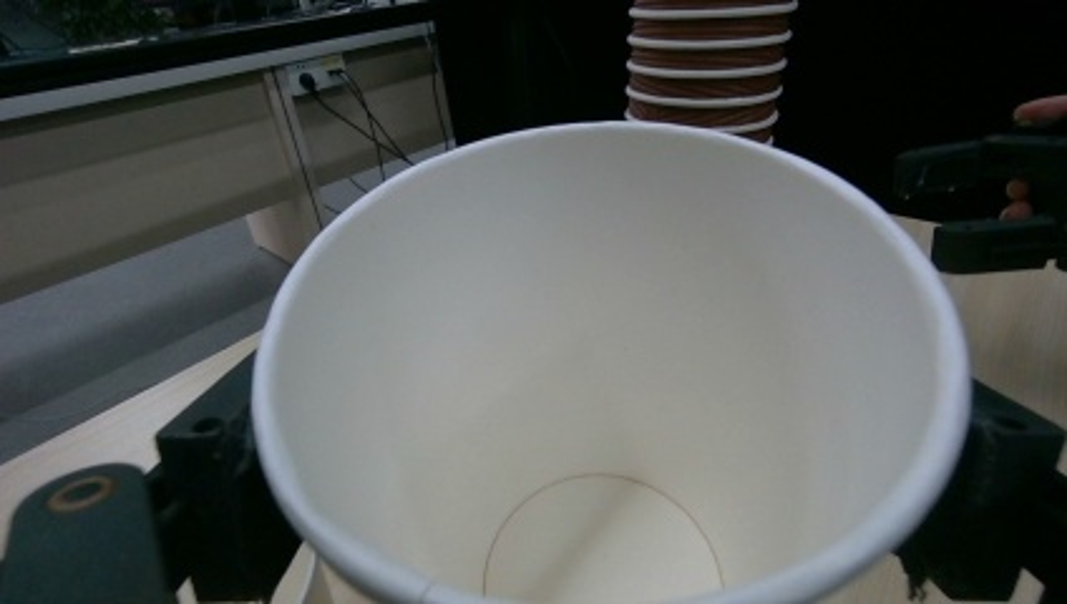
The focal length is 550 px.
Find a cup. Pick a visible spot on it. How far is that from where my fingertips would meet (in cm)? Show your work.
Where the fingertips would meet: at (579, 339), depth ~ 11.4 cm
Cup: at (605, 353), depth ~ 13.9 cm
Forward = object depth - fingertip depth = 13.9 - 11.4 = 2.5 cm
Right of the fingertips ~ 0.9 cm
Down from the fingertips ~ 0.5 cm
Distance = sqrt(forward**2 + right**2 + down**2) = sqrt(2.5**2 + 0.9**2 + 0.5**2) = 2.7 cm
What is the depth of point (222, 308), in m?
1.717
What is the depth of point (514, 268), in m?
0.124
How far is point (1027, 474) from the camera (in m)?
0.062
